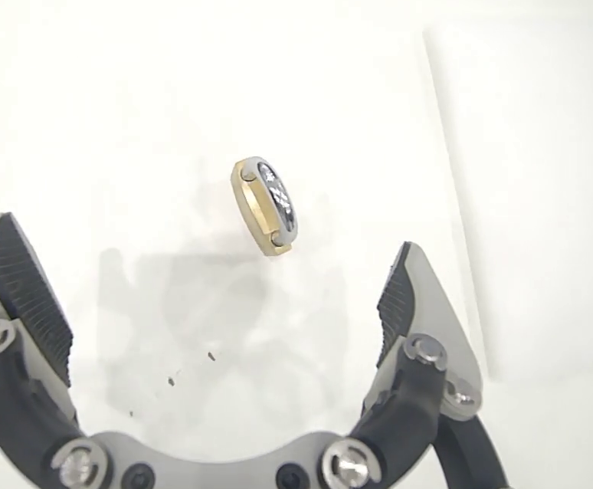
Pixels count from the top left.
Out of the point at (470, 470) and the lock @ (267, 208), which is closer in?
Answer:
the point at (470, 470)
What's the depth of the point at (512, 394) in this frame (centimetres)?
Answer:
22.2 cm
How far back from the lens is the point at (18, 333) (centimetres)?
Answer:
7.4 cm
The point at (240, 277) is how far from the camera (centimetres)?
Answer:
19.0 cm
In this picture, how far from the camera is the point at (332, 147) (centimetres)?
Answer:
20.2 cm
